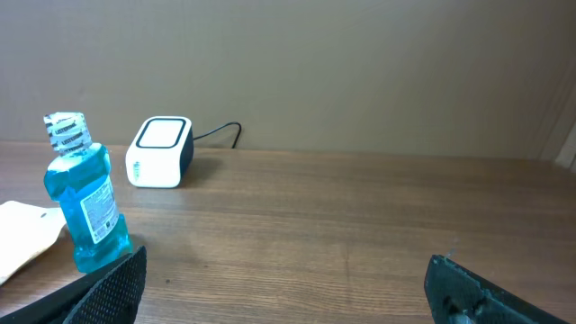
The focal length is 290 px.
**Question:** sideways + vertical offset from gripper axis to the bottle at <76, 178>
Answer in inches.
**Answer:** 7.8 inches to the left, 2.3 inches down

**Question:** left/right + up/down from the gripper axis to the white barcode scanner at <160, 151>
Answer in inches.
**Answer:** 8.1 inches to the left, 4.4 inches down

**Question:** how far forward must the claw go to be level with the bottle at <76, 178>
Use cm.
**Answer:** 16.9 centimeters

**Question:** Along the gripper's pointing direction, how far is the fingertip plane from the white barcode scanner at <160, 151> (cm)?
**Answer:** 36.4 centimeters

